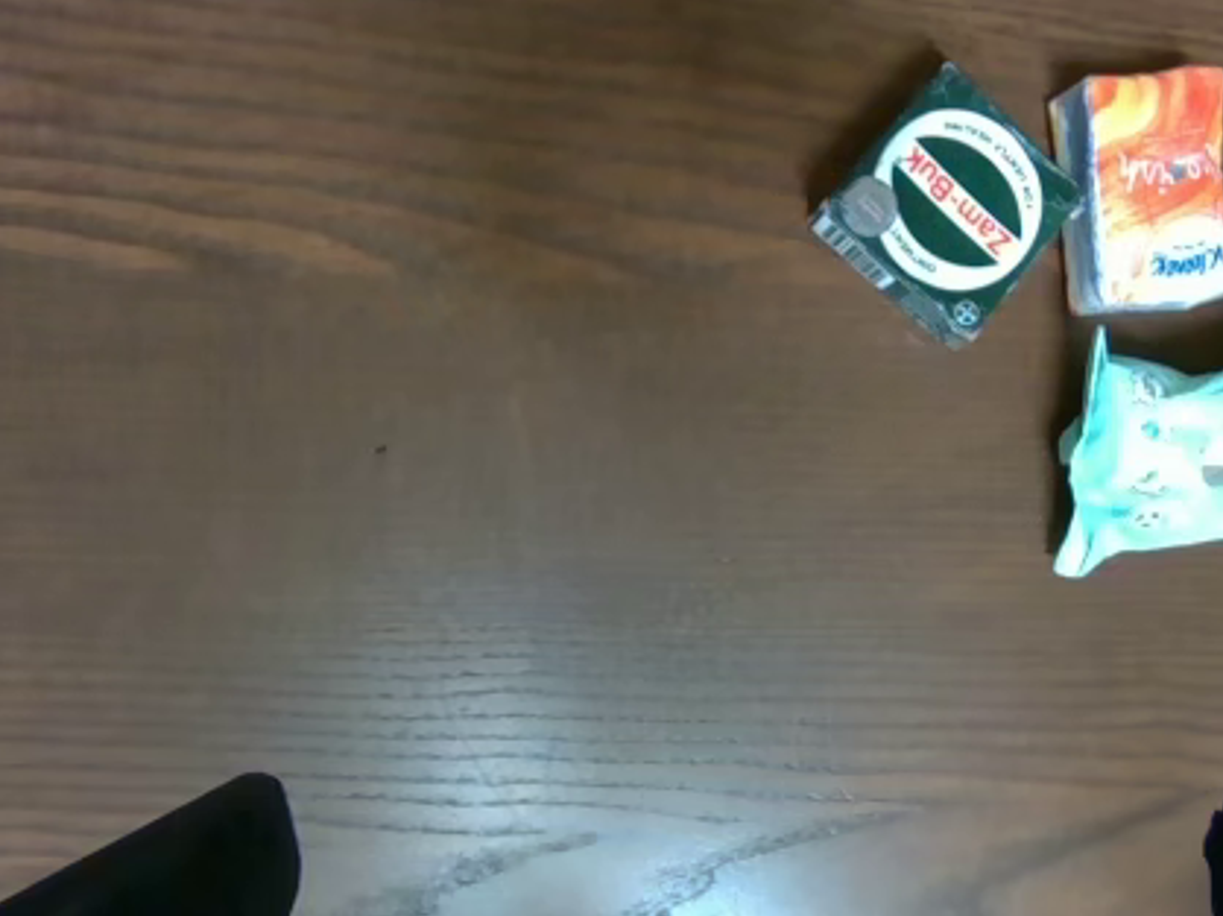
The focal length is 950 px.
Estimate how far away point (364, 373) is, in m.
0.296
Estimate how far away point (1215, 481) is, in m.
0.305
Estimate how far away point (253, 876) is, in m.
0.091
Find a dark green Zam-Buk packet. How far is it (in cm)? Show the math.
Location: (955, 203)
Edges: (882, 288), (1019, 132)
Apparent size = √((1019 − 882)² + (288 − 132)²) = 208 px
Real size ≈ 6.6 cm
Depth = focal length × real size ÷ apparent size = 950 × 6.6 ÷ 208 = 30.1 cm
